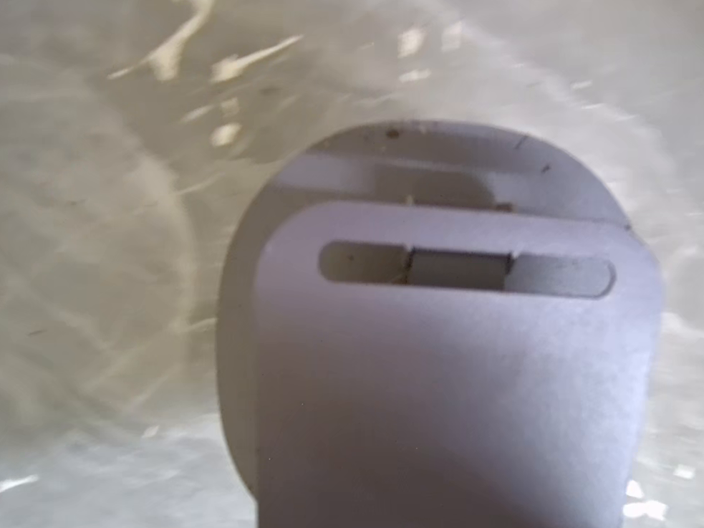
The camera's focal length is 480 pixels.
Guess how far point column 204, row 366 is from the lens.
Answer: Approximately 6.2 inches.
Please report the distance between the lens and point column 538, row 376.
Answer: Approximately 2.6 inches.
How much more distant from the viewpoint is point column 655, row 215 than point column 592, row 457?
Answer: Approximately 5.0 inches.
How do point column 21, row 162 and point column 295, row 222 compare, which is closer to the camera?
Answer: Point column 295, row 222.
